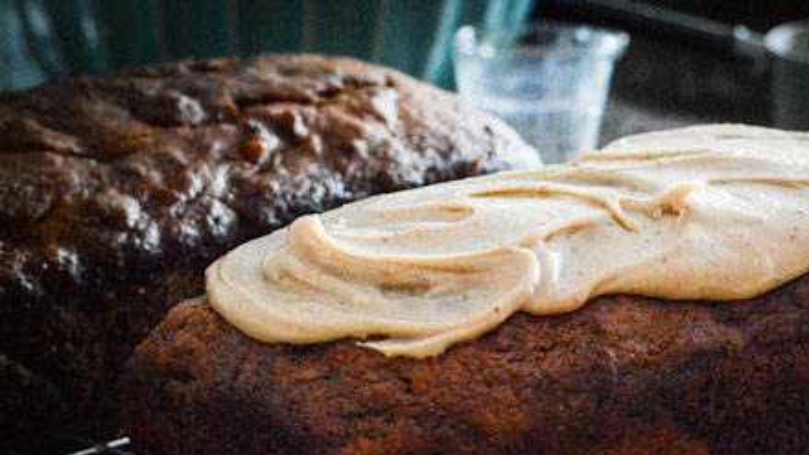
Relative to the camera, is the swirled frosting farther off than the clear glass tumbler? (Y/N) N
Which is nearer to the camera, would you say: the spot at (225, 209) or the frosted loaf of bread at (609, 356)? frosted loaf of bread at (609, 356)
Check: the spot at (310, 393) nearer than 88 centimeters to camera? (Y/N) Y
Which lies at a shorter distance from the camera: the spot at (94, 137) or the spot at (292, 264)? spot at (292, 264)
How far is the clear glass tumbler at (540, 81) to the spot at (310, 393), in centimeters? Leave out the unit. 26.6
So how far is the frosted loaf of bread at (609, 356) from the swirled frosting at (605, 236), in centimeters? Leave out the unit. 3.0
